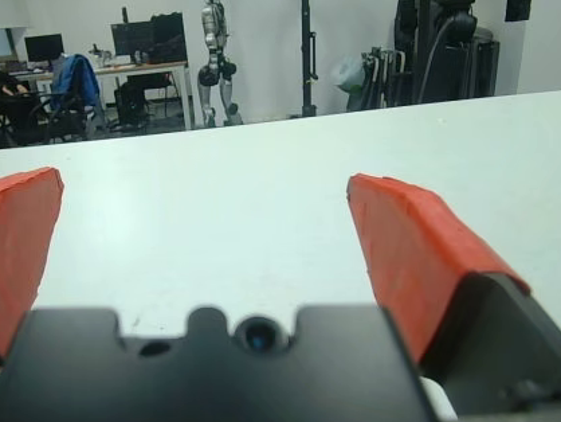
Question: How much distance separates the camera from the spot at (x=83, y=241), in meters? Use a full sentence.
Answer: The spot at (x=83, y=241) lies at roughly 0.326 m from the camera.

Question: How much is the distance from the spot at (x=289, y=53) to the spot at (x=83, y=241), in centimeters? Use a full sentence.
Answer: The actual distance between the spot at (x=289, y=53) and the spot at (x=83, y=241) is close to 243.2 cm.

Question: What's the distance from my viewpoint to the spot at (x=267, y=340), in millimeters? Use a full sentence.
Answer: In camera coordinates, the spot at (x=267, y=340) has a depth of 58 mm.

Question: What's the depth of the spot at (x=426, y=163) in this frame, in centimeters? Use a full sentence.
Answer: The spot at (x=426, y=163) is at a depth of 44.0 cm.

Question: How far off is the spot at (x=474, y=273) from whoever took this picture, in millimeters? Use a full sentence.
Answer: The camera sees the spot at (x=474, y=273) at a depth of 82 mm.

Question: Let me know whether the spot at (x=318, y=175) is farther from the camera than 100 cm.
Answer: No.

